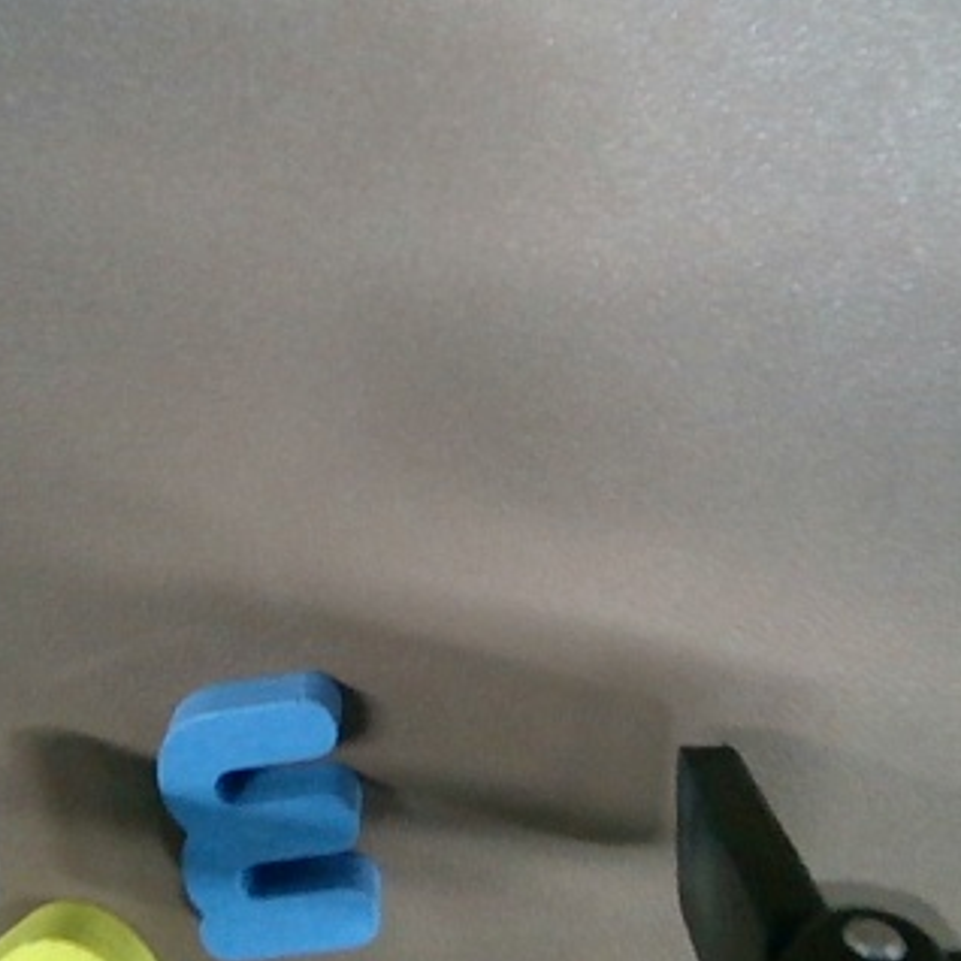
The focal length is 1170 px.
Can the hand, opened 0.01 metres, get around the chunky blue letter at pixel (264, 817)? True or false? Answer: False
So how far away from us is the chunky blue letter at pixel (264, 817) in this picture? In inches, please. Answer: 5.8
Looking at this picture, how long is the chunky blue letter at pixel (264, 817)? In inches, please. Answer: 1.5
